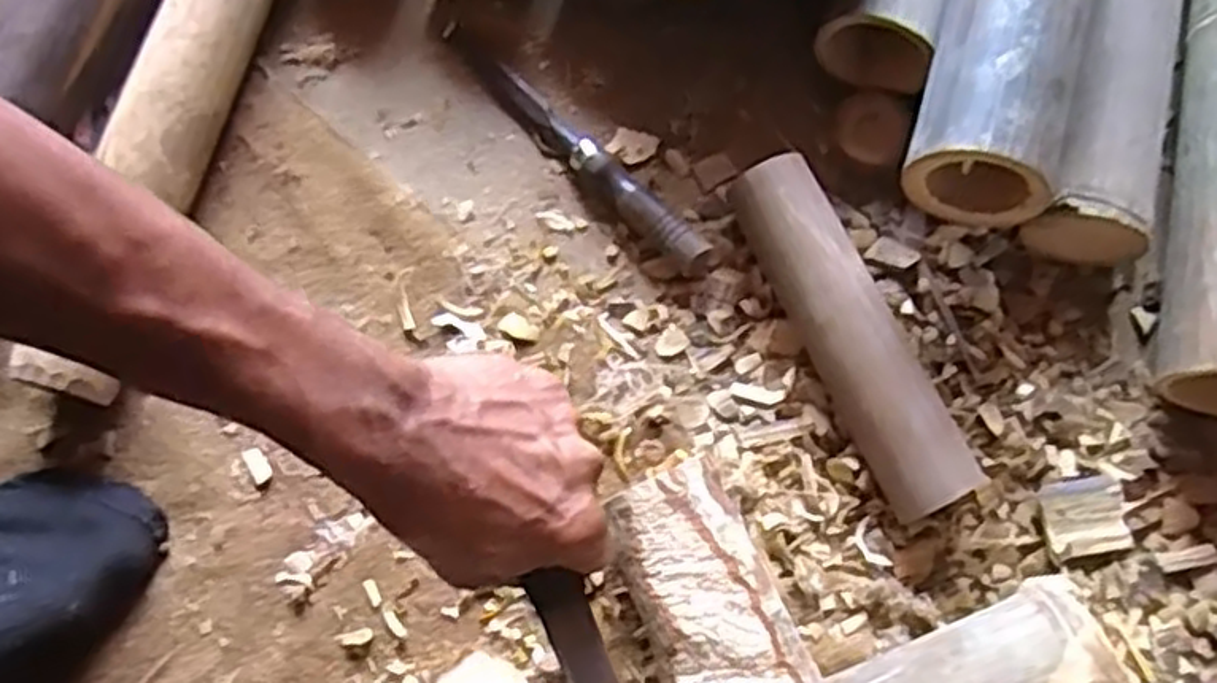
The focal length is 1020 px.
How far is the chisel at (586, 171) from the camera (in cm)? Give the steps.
Edge pixels: (453, 42), (705, 267)
Physical size ≈ 21.9 cm
Size in the image = √((705 − 453)² + (267 − 42)²) = 338 px
Distance = focal length × physical size ÷ size in the image = 1020 × 21.9 ÷ 338 = 66.1 cm
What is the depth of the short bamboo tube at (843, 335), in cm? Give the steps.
Edge pixels: (753, 165), (949, 505)
Physical size ≈ 23.2 cm
Size in the image = √((949 − 753)² + (505 − 165)²) = 392 px
Distance = focal length × physical size ÷ size in the image = 1020 × 23.2 ÷ 392 = 60.4 cm
